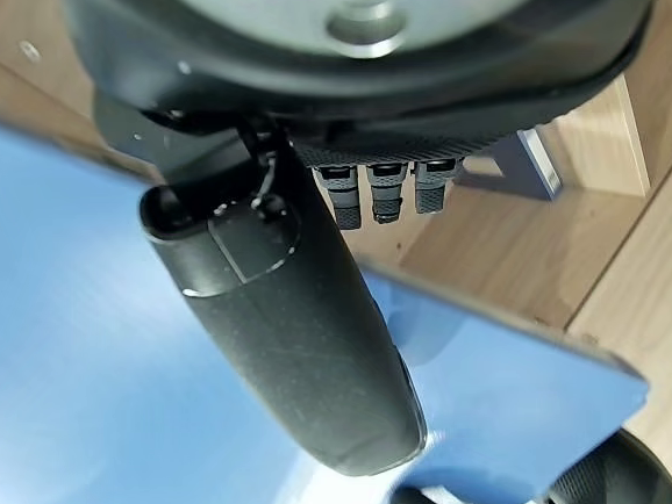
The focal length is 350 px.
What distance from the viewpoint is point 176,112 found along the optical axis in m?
0.060

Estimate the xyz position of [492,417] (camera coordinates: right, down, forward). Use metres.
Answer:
(0.082, 0.087, 0.180)

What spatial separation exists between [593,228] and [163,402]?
0.587 meters

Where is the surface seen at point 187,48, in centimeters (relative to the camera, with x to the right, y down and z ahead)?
(-2.0, -2.7, 4.8)

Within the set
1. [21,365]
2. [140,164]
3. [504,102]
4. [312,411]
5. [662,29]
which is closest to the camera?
[504,102]

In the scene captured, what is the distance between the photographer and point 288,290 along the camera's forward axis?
0.068m

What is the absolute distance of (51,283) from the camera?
0.111 metres

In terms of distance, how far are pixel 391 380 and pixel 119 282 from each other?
89 millimetres

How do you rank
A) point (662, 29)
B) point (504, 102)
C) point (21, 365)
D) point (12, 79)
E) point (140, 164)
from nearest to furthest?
point (504, 102)
point (140, 164)
point (21, 365)
point (12, 79)
point (662, 29)

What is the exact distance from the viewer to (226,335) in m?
0.072

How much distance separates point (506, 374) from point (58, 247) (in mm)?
187

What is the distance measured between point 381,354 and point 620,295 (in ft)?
1.723

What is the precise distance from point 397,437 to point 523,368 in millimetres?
109

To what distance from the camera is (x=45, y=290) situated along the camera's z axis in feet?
0.364

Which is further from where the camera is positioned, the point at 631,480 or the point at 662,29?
the point at 662,29

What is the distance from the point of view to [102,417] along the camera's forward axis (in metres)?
0.168

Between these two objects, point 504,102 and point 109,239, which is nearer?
point 504,102

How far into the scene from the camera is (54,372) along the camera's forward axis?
0.512ft

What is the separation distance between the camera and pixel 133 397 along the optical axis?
0.536ft

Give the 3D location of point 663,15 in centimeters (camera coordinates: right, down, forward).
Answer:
(53.6, -38.8, 54.5)

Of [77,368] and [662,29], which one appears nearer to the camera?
[77,368]

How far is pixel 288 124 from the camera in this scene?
2.49 inches

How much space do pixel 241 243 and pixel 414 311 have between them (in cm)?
9.7
